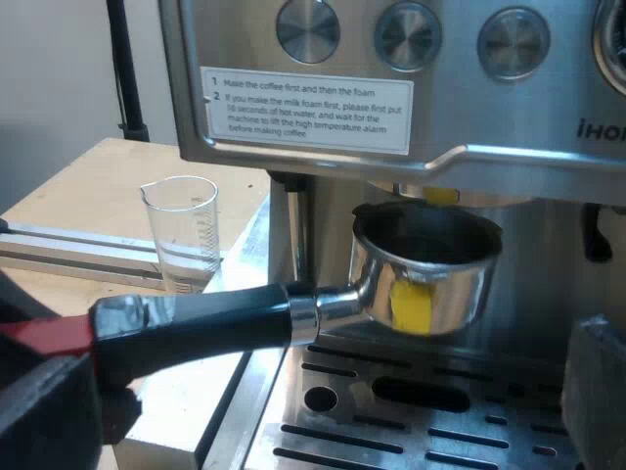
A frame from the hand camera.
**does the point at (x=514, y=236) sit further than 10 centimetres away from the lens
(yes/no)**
yes

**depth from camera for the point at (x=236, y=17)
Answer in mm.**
185

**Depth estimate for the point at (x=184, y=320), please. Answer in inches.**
8.7

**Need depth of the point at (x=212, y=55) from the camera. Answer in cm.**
19.3

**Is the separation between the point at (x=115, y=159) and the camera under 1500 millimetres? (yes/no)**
yes

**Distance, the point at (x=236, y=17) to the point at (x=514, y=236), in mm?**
205

